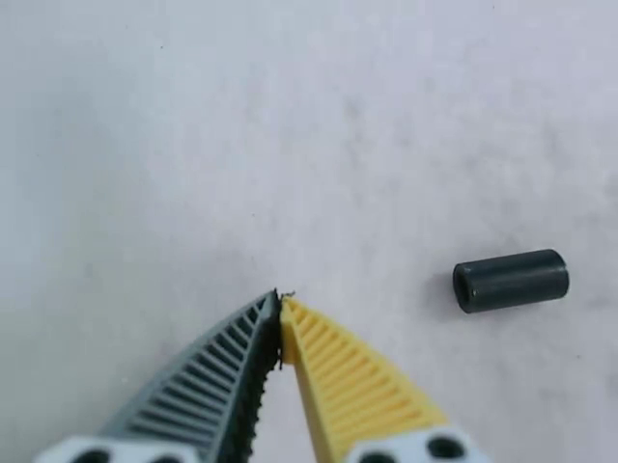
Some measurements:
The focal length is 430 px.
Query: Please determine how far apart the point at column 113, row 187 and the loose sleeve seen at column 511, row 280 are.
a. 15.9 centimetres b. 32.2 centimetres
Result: a. 15.9 centimetres
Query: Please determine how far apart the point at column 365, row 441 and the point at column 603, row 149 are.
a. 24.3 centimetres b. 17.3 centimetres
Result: b. 17.3 centimetres
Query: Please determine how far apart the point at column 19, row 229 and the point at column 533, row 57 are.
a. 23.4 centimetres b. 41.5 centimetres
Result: a. 23.4 centimetres
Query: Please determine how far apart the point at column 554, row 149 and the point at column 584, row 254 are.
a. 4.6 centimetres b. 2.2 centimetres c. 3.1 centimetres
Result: a. 4.6 centimetres
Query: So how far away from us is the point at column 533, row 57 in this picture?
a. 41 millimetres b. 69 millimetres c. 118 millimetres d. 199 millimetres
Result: d. 199 millimetres
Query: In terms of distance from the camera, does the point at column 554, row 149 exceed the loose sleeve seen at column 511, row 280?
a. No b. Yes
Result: b. Yes
